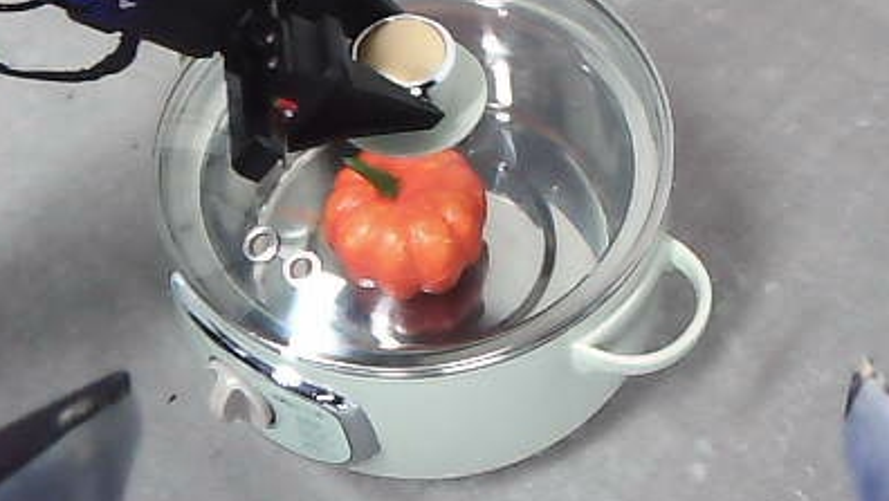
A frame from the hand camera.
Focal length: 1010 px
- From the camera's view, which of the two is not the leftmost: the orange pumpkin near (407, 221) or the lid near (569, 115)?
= the lid
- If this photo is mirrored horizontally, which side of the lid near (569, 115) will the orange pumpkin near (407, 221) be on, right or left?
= right
